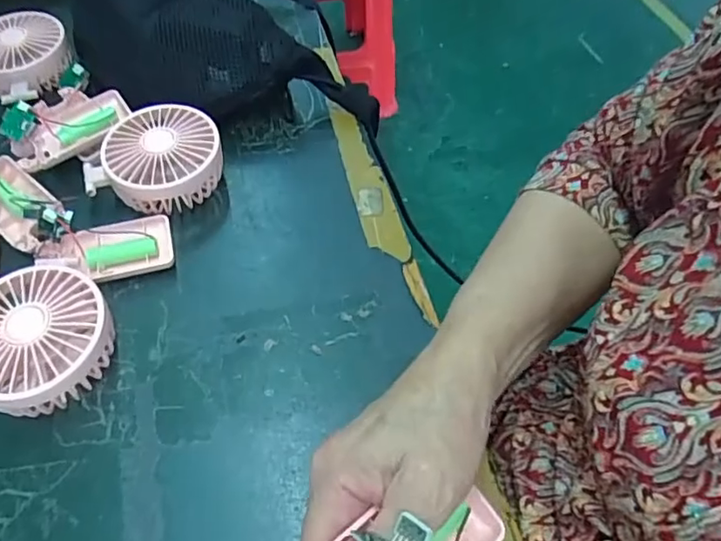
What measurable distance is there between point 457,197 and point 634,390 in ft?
4.111

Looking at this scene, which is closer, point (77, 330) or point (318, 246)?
point (77, 330)

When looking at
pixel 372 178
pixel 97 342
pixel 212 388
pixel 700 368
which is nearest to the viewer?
pixel 700 368

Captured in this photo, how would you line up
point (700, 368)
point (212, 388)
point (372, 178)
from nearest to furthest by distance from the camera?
point (700, 368) < point (212, 388) < point (372, 178)

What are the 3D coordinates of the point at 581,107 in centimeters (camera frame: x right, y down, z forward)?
(61.8, -46.4, 171.1)

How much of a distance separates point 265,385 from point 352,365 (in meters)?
0.055

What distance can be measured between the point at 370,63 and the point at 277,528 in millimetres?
1383

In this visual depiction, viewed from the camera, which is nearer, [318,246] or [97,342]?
[97,342]

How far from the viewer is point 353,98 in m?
0.483

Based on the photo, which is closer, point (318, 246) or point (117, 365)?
point (117, 365)

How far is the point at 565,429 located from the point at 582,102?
1558 millimetres

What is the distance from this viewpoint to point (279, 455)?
341mm

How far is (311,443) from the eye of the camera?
34.7cm

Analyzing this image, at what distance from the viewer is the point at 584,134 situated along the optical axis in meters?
0.379

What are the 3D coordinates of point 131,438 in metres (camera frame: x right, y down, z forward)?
(-0.134, 0.098, 0.339)

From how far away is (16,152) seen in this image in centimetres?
43.2

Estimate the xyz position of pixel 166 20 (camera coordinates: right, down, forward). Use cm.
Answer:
(-15.7, -20.2, 44.6)

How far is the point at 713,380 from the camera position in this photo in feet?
0.765

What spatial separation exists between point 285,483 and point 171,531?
0.065 metres

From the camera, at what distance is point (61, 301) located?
342mm

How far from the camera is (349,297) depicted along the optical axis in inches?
15.81

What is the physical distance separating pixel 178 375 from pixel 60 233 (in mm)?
133

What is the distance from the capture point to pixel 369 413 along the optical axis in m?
0.266
